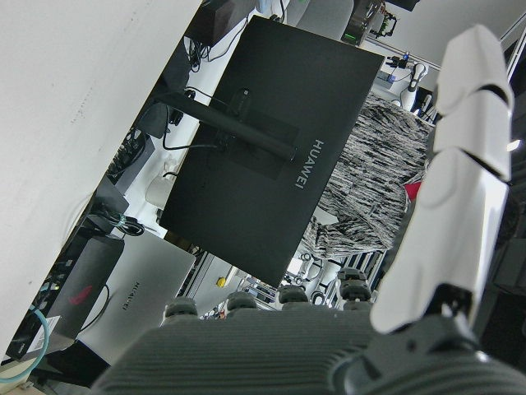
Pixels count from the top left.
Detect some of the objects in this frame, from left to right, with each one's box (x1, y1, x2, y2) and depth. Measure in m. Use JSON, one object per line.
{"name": "teal cable", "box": [0, 306, 50, 383], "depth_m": 0.679}
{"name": "black cable", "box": [90, 205, 145, 236], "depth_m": 0.808}
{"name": "black monitor", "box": [160, 17, 383, 286], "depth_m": 0.819}
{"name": "black box", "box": [184, 0, 256, 47], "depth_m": 0.767}
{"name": "black cable", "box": [187, 40, 210, 72], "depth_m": 0.885}

